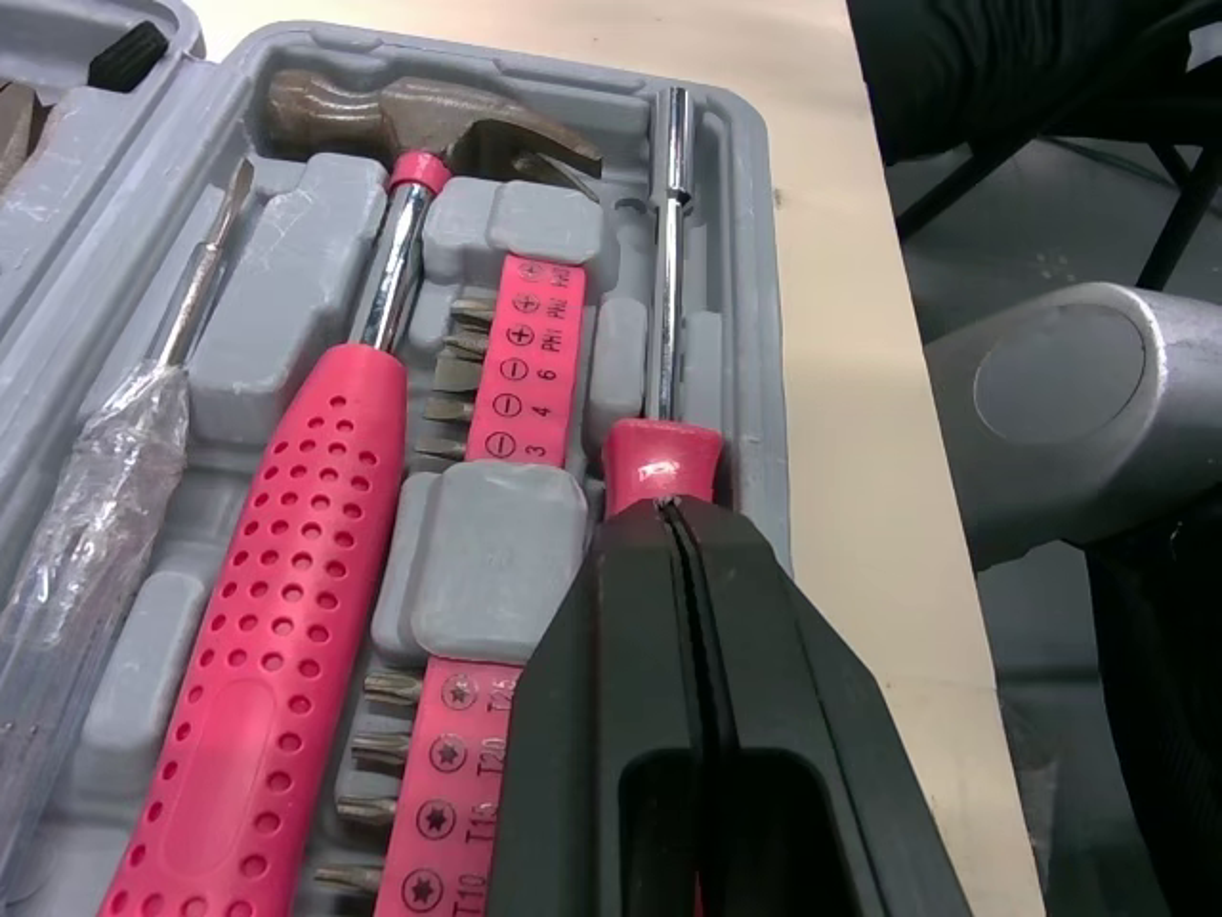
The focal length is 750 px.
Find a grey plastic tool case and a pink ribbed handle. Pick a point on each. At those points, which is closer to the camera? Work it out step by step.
Grey plastic tool case: at (104, 214), depth ~ 13.2 cm
Pink ribbed handle: at (218, 839), depth ~ 8.4 cm
Compare the depths: 8.4 < 13.2
Answer: pink ribbed handle
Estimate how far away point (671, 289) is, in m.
0.136
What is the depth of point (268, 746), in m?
0.090
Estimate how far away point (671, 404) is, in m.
0.122
